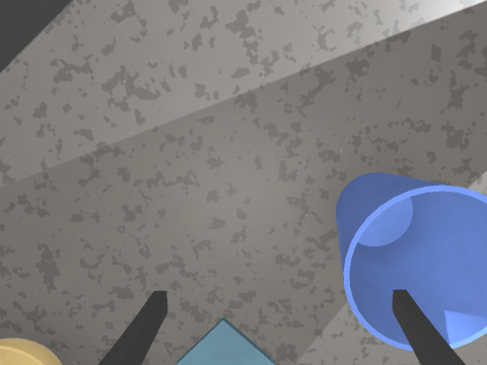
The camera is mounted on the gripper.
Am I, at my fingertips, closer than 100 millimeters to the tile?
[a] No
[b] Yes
a
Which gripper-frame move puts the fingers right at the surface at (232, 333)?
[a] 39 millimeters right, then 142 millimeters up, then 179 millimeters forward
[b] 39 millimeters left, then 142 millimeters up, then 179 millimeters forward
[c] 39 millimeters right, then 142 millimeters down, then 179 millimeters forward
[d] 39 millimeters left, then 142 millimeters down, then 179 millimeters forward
d
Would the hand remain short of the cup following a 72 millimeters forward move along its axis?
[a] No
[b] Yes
b
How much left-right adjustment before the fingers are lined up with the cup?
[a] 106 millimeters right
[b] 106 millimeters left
a
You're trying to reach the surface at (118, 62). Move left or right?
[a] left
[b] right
a
